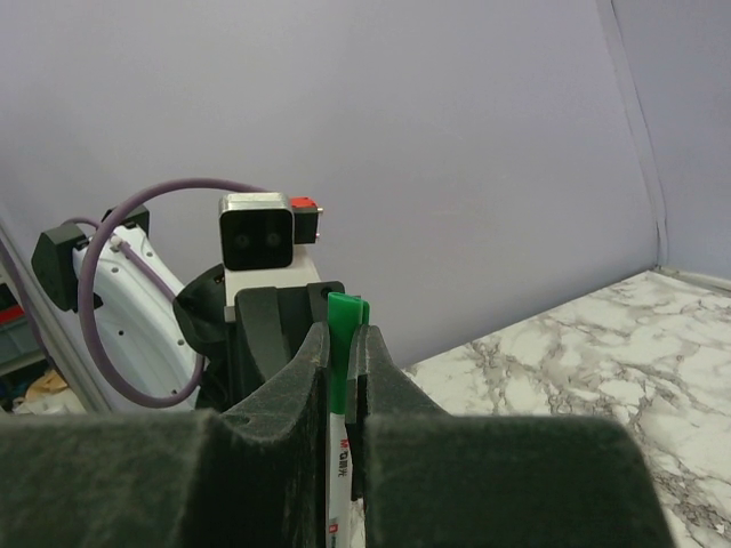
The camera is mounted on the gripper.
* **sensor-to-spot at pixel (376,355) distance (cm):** 11.1
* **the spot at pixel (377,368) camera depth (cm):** 10.1
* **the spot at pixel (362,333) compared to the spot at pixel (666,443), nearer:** spot at pixel (362,333)
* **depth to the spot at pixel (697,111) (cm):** 65.4
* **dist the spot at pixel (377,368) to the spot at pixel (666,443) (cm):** 50.5
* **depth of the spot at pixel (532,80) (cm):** 73.6
